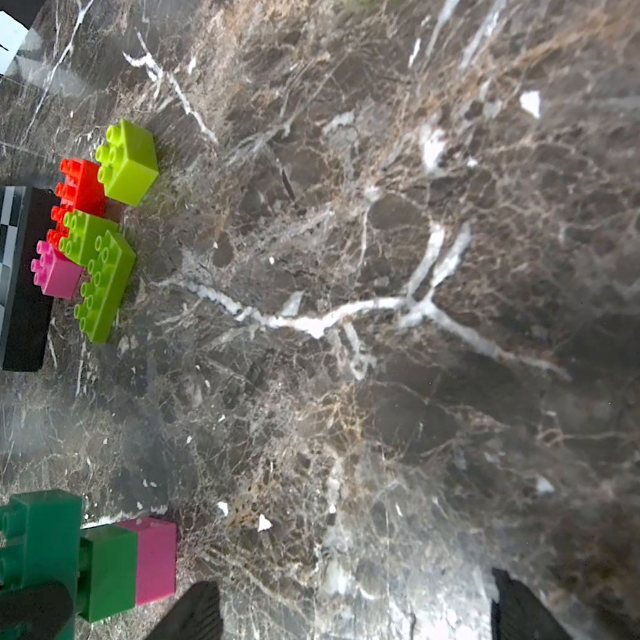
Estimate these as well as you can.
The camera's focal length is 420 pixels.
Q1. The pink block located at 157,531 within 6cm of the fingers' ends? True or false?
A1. false

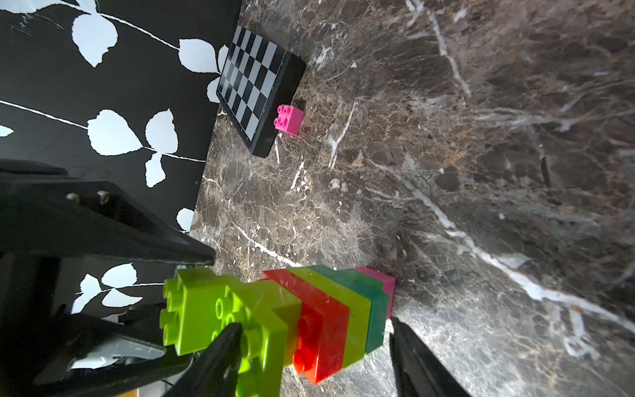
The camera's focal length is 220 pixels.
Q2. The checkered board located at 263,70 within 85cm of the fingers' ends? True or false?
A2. true

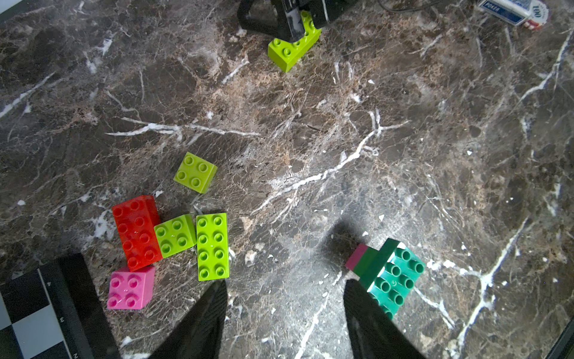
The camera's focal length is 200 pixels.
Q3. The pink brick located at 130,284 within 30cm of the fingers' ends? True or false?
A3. true

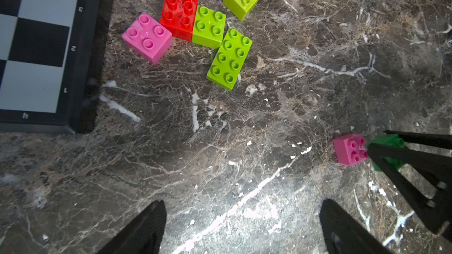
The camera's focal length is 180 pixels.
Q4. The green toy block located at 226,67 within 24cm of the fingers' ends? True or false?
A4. true

